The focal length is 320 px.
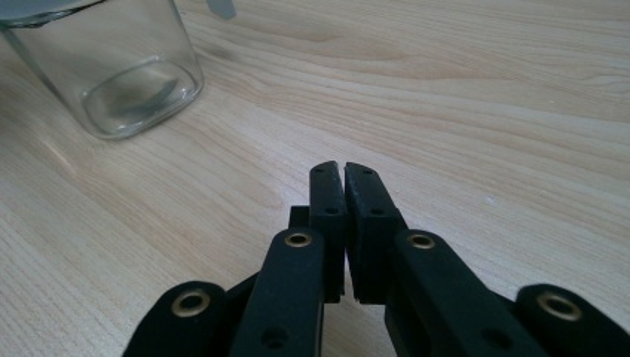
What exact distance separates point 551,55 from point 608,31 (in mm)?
48

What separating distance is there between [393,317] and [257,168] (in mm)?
108

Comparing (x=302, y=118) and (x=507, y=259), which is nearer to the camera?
(x=507, y=259)

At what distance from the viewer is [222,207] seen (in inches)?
5.93

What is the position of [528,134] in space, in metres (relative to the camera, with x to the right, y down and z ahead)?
(0.108, -0.022, 0.162)

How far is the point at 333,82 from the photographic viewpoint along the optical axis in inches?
7.83

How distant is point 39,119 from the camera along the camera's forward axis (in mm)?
200

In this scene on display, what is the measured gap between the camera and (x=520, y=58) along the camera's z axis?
199mm

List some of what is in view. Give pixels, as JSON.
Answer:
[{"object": "jar", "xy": [112, 67]}]

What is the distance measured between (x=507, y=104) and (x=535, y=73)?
36 mm

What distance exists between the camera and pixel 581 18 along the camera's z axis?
0.721ft

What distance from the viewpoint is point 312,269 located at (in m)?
0.062

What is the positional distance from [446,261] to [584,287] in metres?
0.093

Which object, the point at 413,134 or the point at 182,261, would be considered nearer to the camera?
the point at 182,261

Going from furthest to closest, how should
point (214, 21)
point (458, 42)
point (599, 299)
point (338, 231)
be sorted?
point (214, 21) > point (458, 42) > point (599, 299) > point (338, 231)

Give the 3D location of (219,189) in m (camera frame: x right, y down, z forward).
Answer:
(-0.046, 0.006, 0.157)

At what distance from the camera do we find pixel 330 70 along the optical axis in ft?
0.678

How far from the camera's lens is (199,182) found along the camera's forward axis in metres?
0.160
